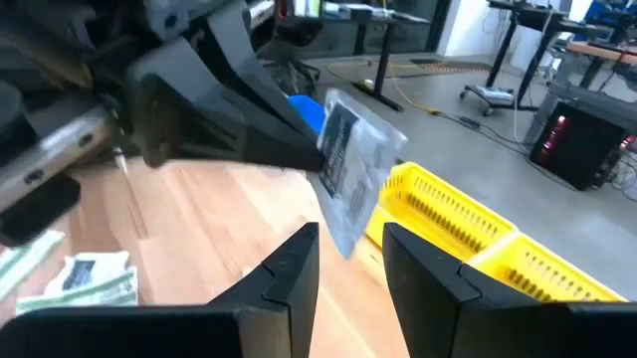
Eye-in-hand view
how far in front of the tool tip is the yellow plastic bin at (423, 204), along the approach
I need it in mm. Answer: 286 millimeters
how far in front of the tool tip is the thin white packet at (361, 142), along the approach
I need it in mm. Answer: 13 millimeters
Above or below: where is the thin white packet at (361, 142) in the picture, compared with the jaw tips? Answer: above
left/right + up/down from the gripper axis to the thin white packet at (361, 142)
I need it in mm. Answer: 2 millimeters right and 28 millimeters up
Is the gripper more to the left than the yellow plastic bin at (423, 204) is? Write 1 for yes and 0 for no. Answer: 1
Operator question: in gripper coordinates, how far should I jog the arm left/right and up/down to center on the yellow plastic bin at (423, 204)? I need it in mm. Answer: 117 millimeters right and 122 millimeters down
